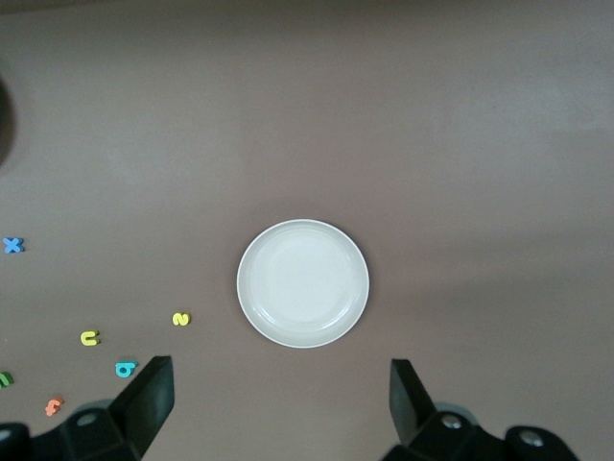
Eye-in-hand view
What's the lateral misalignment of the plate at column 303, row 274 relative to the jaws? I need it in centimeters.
0.6 cm right.
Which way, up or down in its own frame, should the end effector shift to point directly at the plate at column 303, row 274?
Down.
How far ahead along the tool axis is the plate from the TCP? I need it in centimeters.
Approx. 40.7 cm.
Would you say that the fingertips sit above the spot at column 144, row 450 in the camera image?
Yes.
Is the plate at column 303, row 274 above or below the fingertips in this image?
Above.
